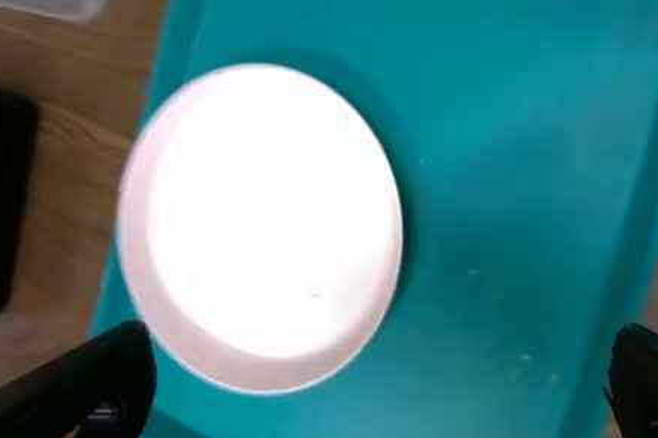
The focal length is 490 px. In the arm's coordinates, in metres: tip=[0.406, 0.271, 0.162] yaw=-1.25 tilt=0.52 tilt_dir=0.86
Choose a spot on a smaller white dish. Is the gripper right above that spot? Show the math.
Smaller white dish: at (259, 204)
Going straight down, the gripper lands at: (471, 241)
Error right in the picture ≈ -0.128 m
Error up in the picture ≈ 0.016 m
Picture right, in the arm's axes = (cos(yaw), sin(yaw)) = (cos(-1.25), sin(-1.25)) = (0.315, -0.949)
Picture up, in the arm's axes = (-sin(yaw), cos(yaw)) = (0.949, 0.315)
Move = error right × picture right + error up × picture up = -0.128 × (0.315, -0.949) + 0.016 × (0.949, 0.315) = (-0.025, 0.127) m
Goal = tip + move = (0.406, 0.271) + (-0.025, 0.127) = (0.381, 0.398) m
Distance to move = √((-0.025)² + 0.127²) = 0.129 m
Lined up (within 0.02 m)? 0.129 ≥ 0.02, so no
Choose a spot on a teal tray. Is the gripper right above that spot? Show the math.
Teal tray: at (509, 26)
Going straight down, the gripper lands at: (471, 241)
Error right in the picture ≈ 0.019 m
Error up in the picture ≈ 0.113 m
Picture right, in the arm's axes = (cos(yaw), sin(yaw)) = (cos(-1.25), sin(-1.25)) = (0.315, -0.949)
Picture up, in the arm's axes = (-sin(yaw), cos(yaw)) = (0.949, 0.315)
Move = error right × picture right + error up × picture up = 0.019 × (0.315, -0.949) + 0.113 × (0.949, 0.315) = (0.113, 0.018) m
Goal = tip + move = (0.406, 0.271) + (0.113, 0.018) = (0.519, 0.289) m
Distance to move = √(0.113² + 0.018²) = 0.114 m
Lined up (within 0.02 m)? 0.114 ≥ 0.02, so no
